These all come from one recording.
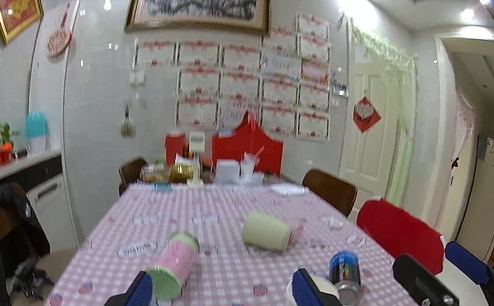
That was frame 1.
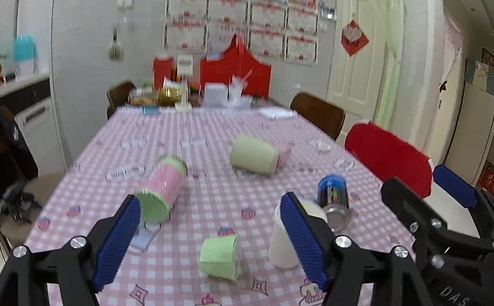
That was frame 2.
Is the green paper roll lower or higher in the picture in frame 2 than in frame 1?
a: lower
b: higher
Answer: b: higher
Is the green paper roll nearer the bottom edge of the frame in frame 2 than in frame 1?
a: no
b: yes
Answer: a: no
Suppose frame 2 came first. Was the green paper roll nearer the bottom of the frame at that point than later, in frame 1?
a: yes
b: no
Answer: b: no
